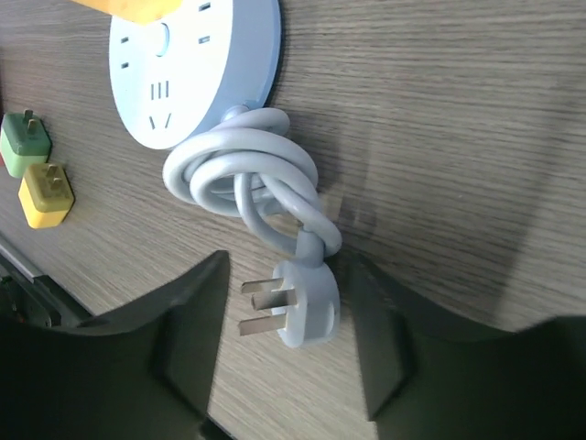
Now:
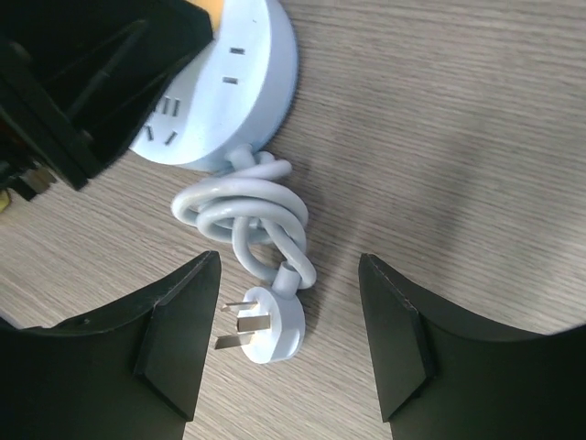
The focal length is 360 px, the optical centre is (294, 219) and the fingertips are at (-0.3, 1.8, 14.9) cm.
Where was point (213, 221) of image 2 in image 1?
[206, 187]
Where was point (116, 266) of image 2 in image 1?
[156, 248]
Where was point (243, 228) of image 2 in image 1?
[242, 189]
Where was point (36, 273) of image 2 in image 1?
[98, 263]
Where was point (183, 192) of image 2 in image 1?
[169, 159]
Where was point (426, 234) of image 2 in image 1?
[461, 165]
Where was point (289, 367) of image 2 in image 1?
[322, 344]
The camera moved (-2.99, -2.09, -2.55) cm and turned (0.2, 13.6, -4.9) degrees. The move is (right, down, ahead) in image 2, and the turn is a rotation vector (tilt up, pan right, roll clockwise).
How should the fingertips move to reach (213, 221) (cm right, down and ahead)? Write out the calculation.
In image 1: (206, 187)
Lens distortion: small
Without the rotation = (206, 187) rotated by (-0.2, -13.6, 4.9) degrees = (112, 173)
Parallax in x = 112 - 213 = -101 px
Pixels from centre = 112 - 294 = -182 px
Depth = (focal length * move right - pixels from centre * move ahead) / parallax = (360 * (-2.99) - (-182) * (-2.55)) / (-101) = (-1076.4 - 464.1) / (-101) = -1540.5 / (-101) = 15.3 cm
Right of the camera = (x - centre x) * depth / focal length = (213 - 294) * 15.3 / 360 = -3.4 cm
Down from the camera = (y - centre y) * depth / focal length = (221 - 219) * 15.3 / 360 = 0.1 cm
From the fingertips = (right, down, depth) - fingertips = (-3.4, 0.1, 15.3) - (-0.3, 1.8, 14.9) = (-3.1, -1.7, 0.4) cm
Would the fingertips close on that exact spot? maybe
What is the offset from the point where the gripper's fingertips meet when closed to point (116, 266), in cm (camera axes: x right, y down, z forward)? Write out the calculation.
In image 1: (156, 248)
Lens distortion: small
Without the rotation = (156, 248) rotated by (-0.2, -13.6, 4.9) degrees = (43, 236)
Parallax in x = 43 - 116 = -73 px
Pixels from centre = 43 - 294 = -251 px
Depth = (focal length * move right - pixels from centre * move ahead) / parallax = (360 * (-2.99) - (-251) * (-2.55)) / (-73) = (-1076.4 - 640.05) / (-73) = -1716.45 / (-73) = 23.5 cm
Right of the camera = (x - centre x) * depth / focal length = (116 - 294) * 23.5 / 360 = -11.6 cm
Down from the camera = (y - centre y) * depth / focal length = (266 - 219) * 23.5 / 360 = 3.1 cm
From the fingertips = (right, down, depth) - fingertips = (-11.6, 3.1, 23.5) - (-0.3, 1.8, 14.9) = (-11.3, 1.3, 8.6) cm
Would the fingertips close on that exact spot? no
